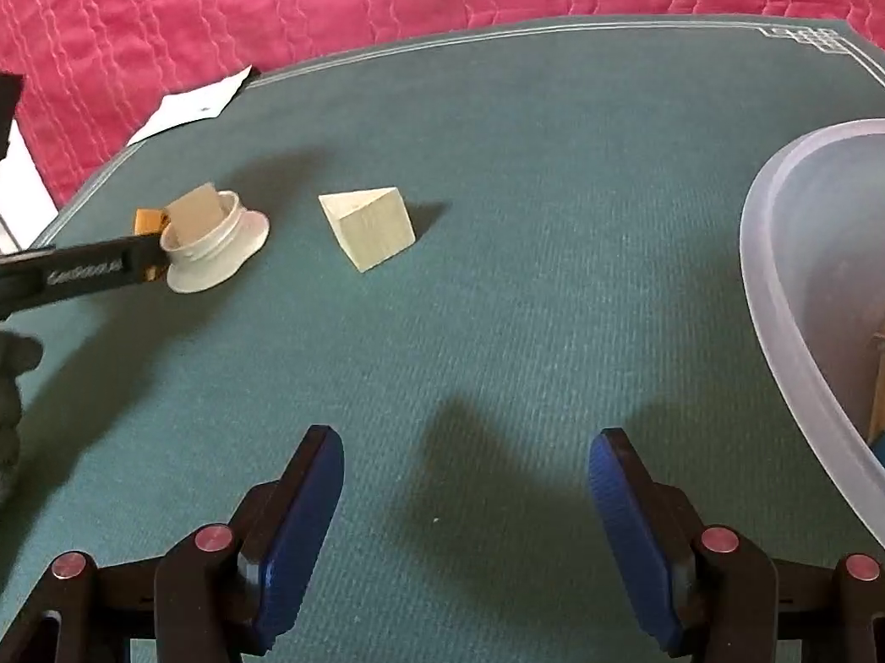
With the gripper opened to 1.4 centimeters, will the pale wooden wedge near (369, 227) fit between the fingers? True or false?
False.
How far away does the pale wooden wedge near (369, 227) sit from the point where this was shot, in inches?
I'd estimate 8.3 inches.
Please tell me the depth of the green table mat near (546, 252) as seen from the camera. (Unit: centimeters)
Roughly 20.6 centimeters from the viewpoint.
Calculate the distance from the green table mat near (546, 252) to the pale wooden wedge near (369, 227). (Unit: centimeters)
About 7.2 centimeters, straight-line.
